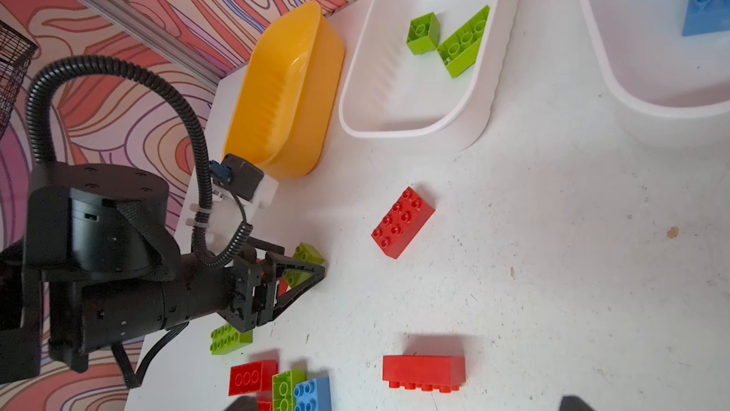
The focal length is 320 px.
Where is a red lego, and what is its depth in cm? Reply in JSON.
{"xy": [410, 212], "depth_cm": 32.1}
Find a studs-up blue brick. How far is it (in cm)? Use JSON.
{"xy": [312, 392], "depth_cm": 32.9}
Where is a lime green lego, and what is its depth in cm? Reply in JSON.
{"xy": [286, 380], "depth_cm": 35.8}
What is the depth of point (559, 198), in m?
0.266
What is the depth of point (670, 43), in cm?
24.6
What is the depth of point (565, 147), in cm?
27.4
